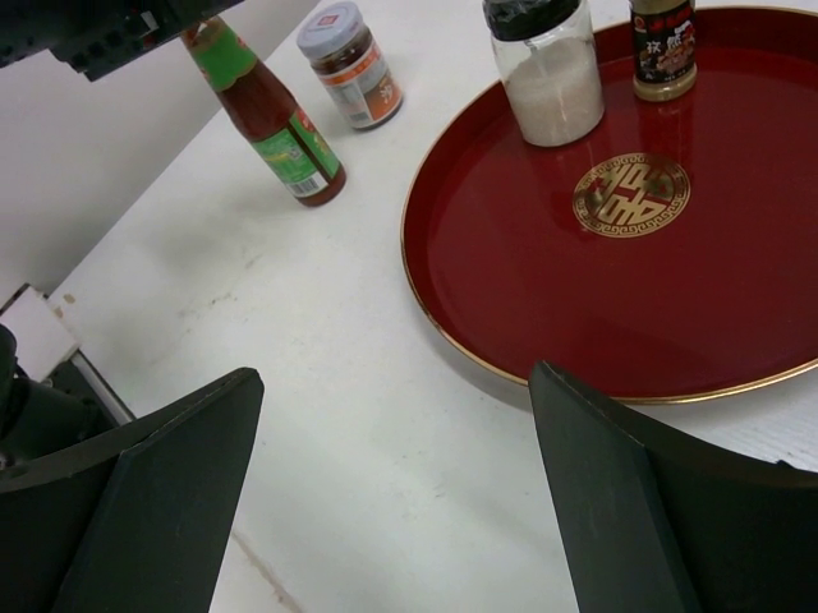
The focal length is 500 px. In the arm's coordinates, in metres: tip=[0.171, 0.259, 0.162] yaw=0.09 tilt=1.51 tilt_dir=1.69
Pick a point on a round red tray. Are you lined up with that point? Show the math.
Round red tray: at (640, 256)
Where the gripper would land if lowered vertically: (521, 500)
Error right in the picture ≈ 0.091 m
Error up in the picture ≈ 0.127 m
Picture right, in the arm's axes = (cos(yaw), sin(yaw)) = (cos(0.09), sin(0.09)) = (0.996, 0.090)
Picture up, in the arm's axes = (-sin(yaw), cos(yaw)) = (-0.090, 0.996)
Move = error right * picture right + error up * picture up = 0.091 * (0.996, 0.090) + 0.127 * (-0.090, 0.996) = (0.079, 0.135) m
Goal = tip + move = (0.171, 0.259) + (0.079, 0.135) = (0.250, 0.394) m
Distance to move = sqrt(0.079^2 + 0.135^2) = 0.156 m
Lined up (within 0.02 m)? 0.156 >= 0.02, so no
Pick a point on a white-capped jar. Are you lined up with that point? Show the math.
White-capped jar: at (336, 41)
Where the gripper would land if lowered vertically: (521, 500)
Error right in the picture ≈ -0.079 m
Error up in the picture ≈ 0.357 m
Picture right, in the arm's axes = (cos(yaw), sin(yaw)) = (cos(0.09), sin(0.09)) = (0.996, 0.090)
Picture up, in the arm's axes = (-sin(yaw), cos(yaw)) = (-0.090, 0.996)
Move = error right * picture right + error up * picture up = -0.079 * (0.996, 0.090) + 0.357 * (-0.090, 0.996) = (-0.111, 0.348) m
Goal = tip + move = (0.171, 0.259) + (-0.111, 0.348) = (0.060, 0.607) m
Distance to move = sqrt((-0.111)^2 + 0.348^2) = 0.365 m
Lined up (within 0.02 m)? 0.365 >= 0.02, so no
